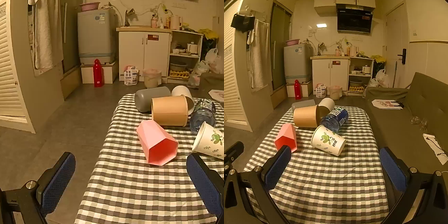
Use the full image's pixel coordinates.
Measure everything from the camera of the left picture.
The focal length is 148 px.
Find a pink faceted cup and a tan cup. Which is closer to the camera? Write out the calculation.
Pink faceted cup: pixel (156, 143), depth ≈ 25.5 cm
Tan cup: pixel (170, 111), depth ≈ 35.6 cm
Compare the depths: 25.5 < 35.6
Closer to the camera: pink faceted cup
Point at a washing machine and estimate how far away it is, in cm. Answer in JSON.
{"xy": [96, 37], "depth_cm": 175.8}
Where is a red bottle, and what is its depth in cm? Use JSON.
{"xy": [98, 73], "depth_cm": 192.2}
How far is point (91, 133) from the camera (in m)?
1.163
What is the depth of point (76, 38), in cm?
179.3
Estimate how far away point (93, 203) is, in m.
0.209
